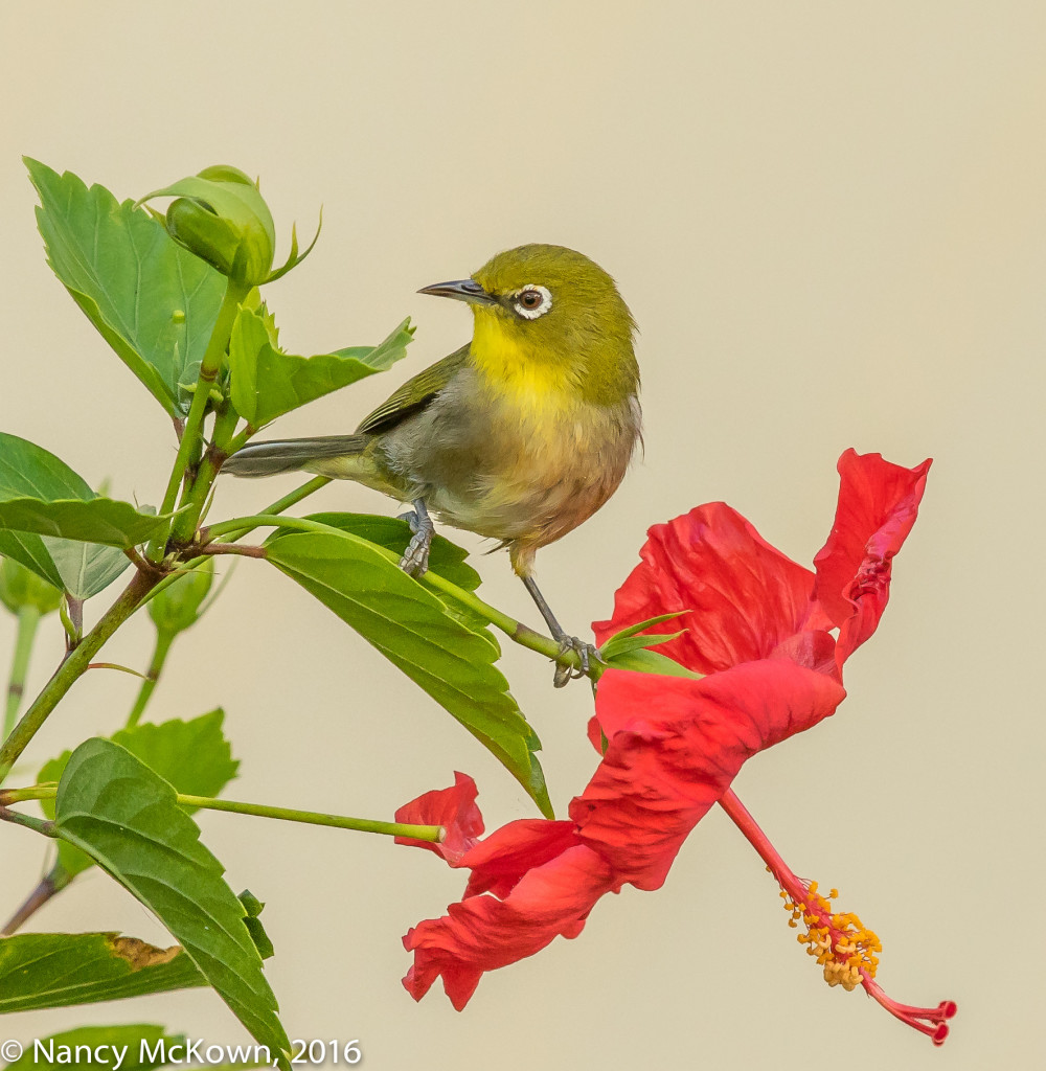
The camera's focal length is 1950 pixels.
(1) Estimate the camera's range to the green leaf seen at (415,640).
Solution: 0.313 m
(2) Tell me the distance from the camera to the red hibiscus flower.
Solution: 0.300 m
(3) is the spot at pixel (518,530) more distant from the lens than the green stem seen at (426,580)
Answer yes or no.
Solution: Yes
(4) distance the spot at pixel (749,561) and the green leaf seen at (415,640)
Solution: 0.075 m
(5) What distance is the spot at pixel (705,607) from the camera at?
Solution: 0.357 m
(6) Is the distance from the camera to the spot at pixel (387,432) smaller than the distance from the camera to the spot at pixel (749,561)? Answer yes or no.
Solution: No
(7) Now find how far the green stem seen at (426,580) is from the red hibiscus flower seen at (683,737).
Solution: 0.064 m
